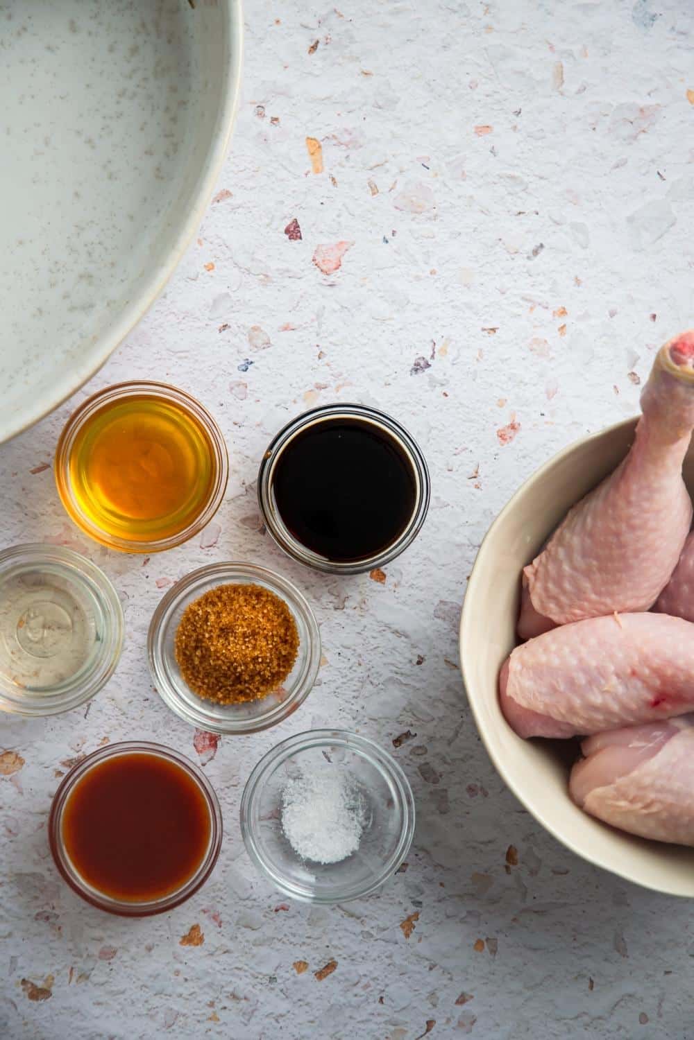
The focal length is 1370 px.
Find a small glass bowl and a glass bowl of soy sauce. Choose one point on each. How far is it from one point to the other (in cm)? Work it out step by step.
Small glass bowl: pixel (81, 882), depth ≈ 50.4 cm
Glass bowl of soy sauce: pixel (343, 489), depth ≈ 50.3 cm
Offset across the image ≈ 17.3 cm
Depth offset = 50.4 - 50.3 = 0.1 cm
Distance = sqrt(offset across the image^2 + depth offset^2) = sqrt(17.3^2 + 0.1^2) = 17.3 cm
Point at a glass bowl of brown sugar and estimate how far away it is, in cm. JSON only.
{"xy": [233, 648], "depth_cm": 49.3}
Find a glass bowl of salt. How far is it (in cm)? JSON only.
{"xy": [328, 817], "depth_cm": 51.5}
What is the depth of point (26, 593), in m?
0.512
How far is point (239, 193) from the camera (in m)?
0.502
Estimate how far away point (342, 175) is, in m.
0.503
